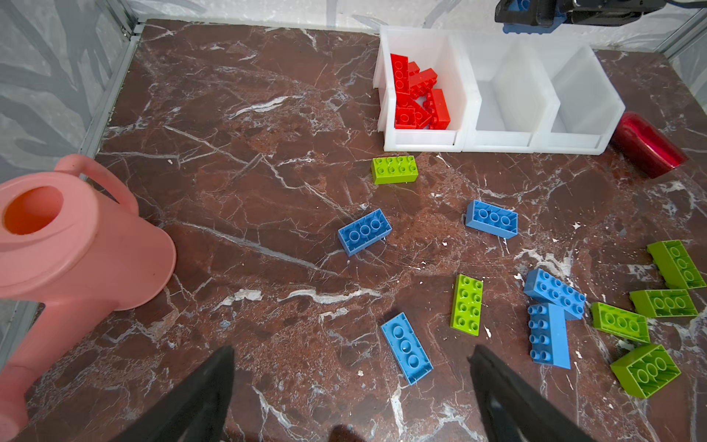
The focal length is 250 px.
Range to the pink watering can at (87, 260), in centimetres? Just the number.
19.4
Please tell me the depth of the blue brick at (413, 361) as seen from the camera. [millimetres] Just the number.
283
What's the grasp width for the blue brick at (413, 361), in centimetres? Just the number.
3.3
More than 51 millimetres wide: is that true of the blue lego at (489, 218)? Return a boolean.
False
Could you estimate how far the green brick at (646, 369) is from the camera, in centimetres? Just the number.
29.1
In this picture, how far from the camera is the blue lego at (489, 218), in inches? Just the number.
13.6
